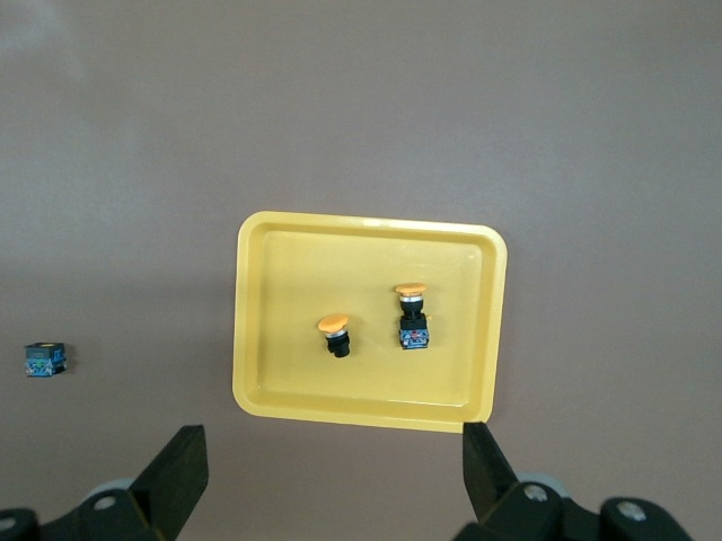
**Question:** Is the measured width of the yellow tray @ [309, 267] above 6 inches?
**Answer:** Yes.

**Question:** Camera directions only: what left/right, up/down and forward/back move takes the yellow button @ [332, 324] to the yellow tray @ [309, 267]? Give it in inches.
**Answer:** Left by 1.2 inches, up by 2.8 inches, forward by 1.0 inches.

